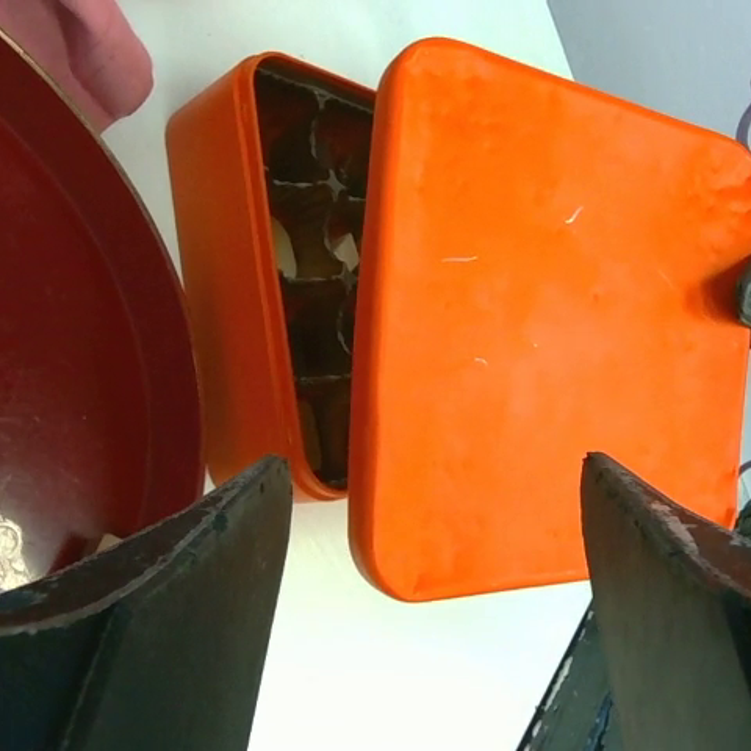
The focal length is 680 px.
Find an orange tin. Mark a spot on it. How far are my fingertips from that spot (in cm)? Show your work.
Where the fingertips would meet: pixel (433, 462), depth ≈ 14.9 cm
Orange tin: pixel (471, 233), depth ≈ 22.3 cm
Ahead = object depth - fingertip depth = 22.3 - 14.9 = 7.4 cm
Right of the fingertips ≈ 1.2 cm
Down from the fingertips ≈ -6.6 cm
Total distance = √(ahead² + right² + down²) = √(7.4² + 1.2² + (-6.6)²) = 10.0 cm
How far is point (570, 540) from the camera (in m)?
0.250
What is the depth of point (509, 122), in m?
0.228
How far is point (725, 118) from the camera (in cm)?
68.3
